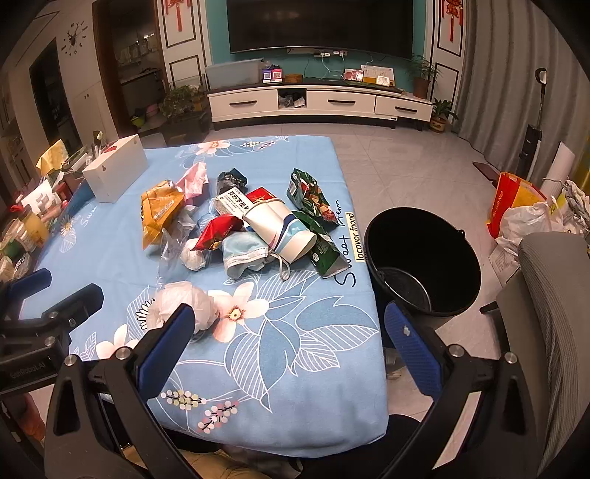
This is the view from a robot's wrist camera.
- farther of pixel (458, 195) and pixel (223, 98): pixel (223, 98)
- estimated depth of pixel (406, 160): 1.391m
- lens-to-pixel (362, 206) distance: 1.063m
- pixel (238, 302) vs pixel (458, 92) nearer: pixel (238, 302)
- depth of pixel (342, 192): 0.439m
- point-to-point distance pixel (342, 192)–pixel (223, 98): 1.739m
